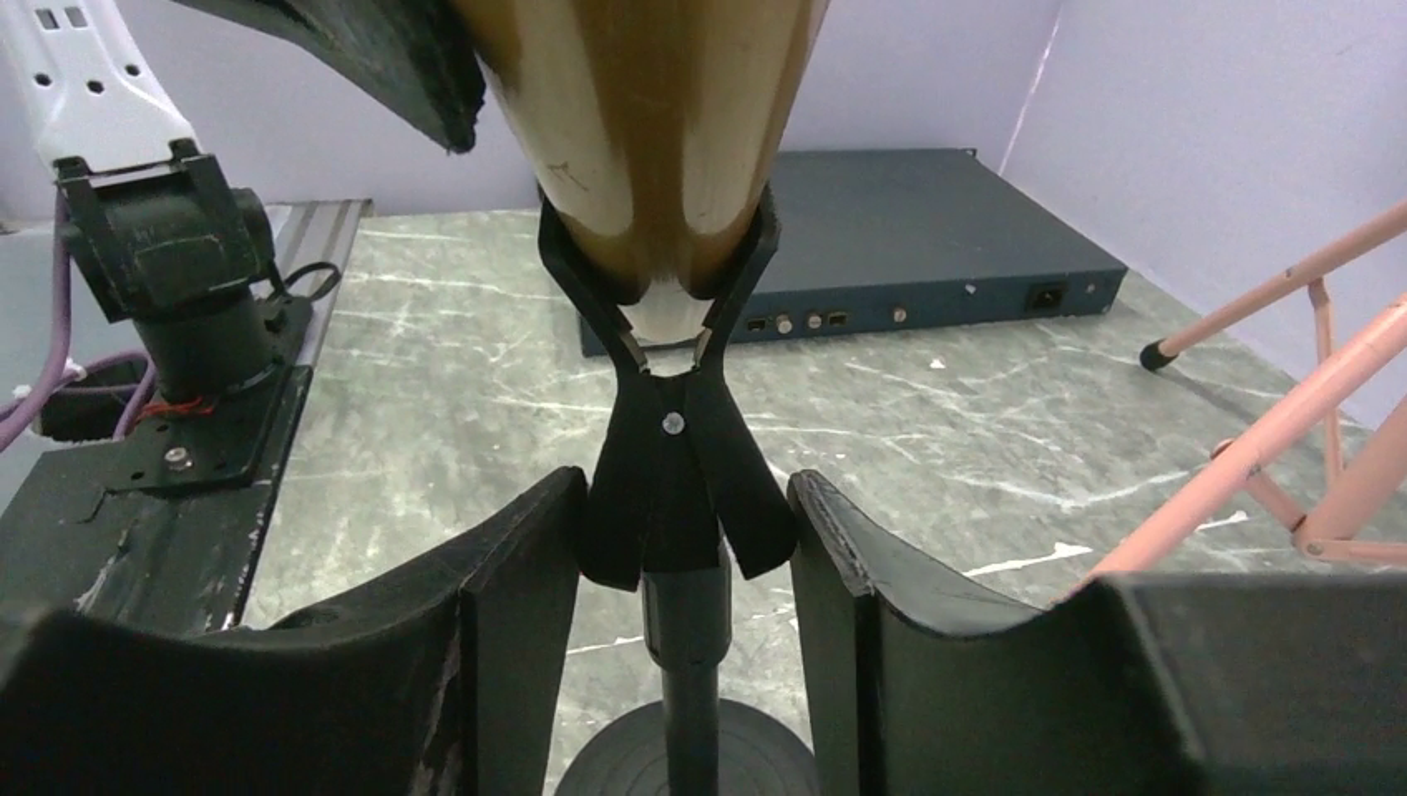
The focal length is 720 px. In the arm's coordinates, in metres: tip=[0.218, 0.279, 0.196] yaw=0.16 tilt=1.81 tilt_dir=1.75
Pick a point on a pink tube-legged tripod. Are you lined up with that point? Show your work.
Pink tube-legged tripod: pixel (1364, 480)
Where the gripper would land if lowered vertically: (688, 485)
Error right in the picture ≈ 0.309 m
Error up in the picture ≈ 0.133 m
Picture right, in the arm's axes = (cos(yaw), sin(yaw)) = (cos(0.16), sin(0.16)) = (0.987, 0.159)
Picture up, in the arm's axes = (-sin(yaw), cos(yaw)) = (-0.159, 0.987)
Move = error right × picture right + error up × picture up = 0.309 × (0.987, 0.159) + 0.133 × (-0.159, 0.987) = (0.284, 0.180) m
Target = tip + move = (0.218, 0.279) + (0.284, 0.180) = (0.502, 0.459) m
Distance to move = √(0.284² + 0.180²) = 0.336 m
Lined up (within 0.02 m)? 0.336 ≥ 0.02, so no
